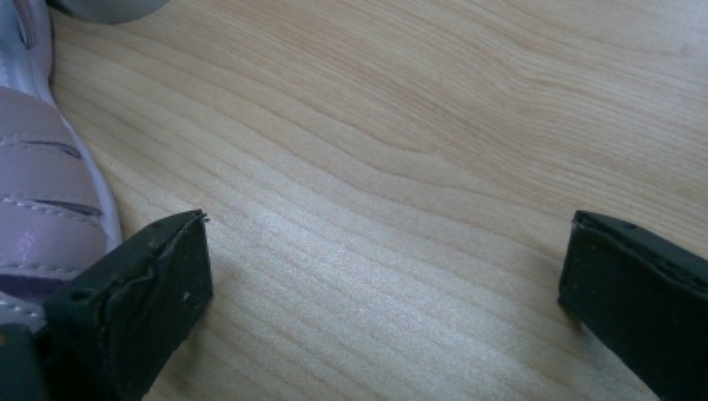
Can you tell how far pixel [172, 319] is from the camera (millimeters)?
68 millimeters
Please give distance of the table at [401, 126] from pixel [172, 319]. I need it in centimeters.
8.6 centimeters
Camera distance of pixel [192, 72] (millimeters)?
131 millimeters
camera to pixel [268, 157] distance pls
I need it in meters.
0.114 meters
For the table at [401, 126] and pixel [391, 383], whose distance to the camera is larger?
the table at [401, 126]
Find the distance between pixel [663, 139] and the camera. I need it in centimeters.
11.6 centimeters
